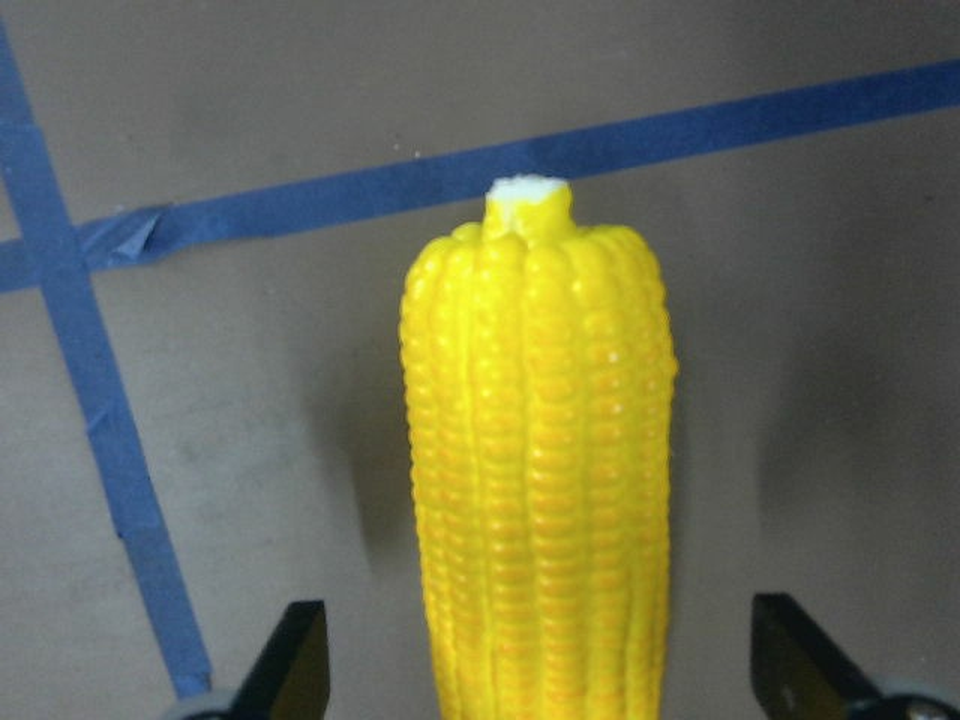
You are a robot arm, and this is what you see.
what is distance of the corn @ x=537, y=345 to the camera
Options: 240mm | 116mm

116mm

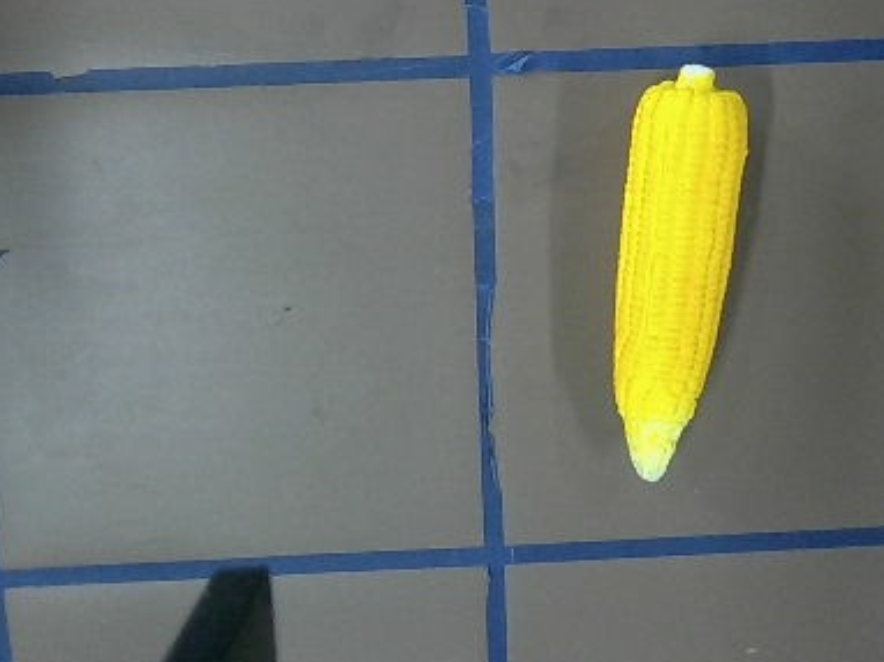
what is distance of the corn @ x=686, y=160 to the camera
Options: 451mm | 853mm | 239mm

451mm

